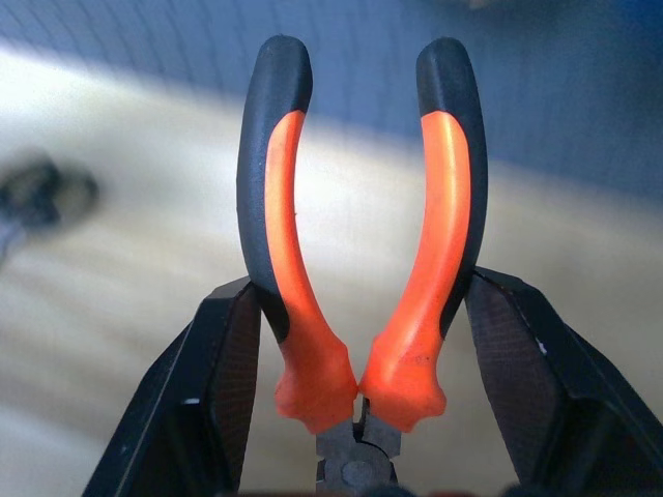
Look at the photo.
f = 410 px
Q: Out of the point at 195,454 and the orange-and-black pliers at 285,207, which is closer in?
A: The nearer to the camera, of the point at 195,454 and the orange-and-black pliers at 285,207, is the point at 195,454.
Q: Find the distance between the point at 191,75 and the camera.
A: Looking through the camera, the point at 191,75 is about 0.30m away.
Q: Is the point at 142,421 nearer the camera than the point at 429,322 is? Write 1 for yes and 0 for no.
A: 1
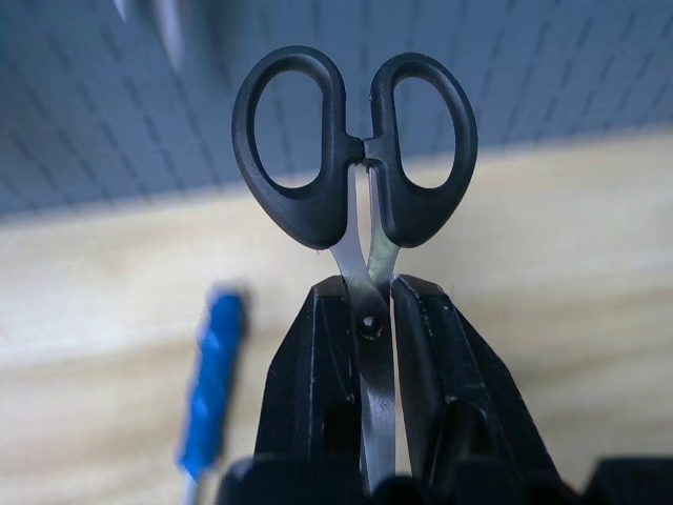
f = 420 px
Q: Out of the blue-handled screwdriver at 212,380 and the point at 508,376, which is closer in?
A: The nearer to the camera, of the blue-handled screwdriver at 212,380 and the point at 508,376, is the point at 508,376.
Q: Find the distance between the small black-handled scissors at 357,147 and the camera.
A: Looking through the camera, the small black-handled scissors at 357,147 is about 0.09m away.
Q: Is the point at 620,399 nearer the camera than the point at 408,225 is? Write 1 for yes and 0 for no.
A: 0
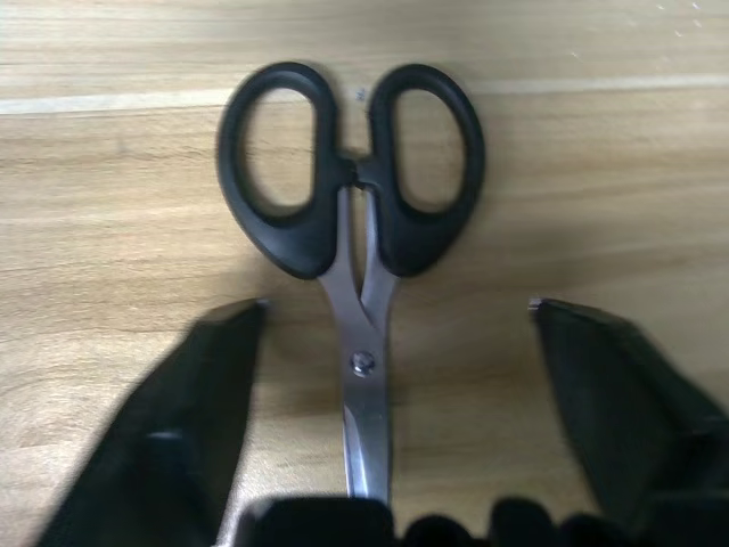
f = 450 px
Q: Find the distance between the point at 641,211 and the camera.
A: Looking through the camera, the point at 641,211 is about 0.12m away.
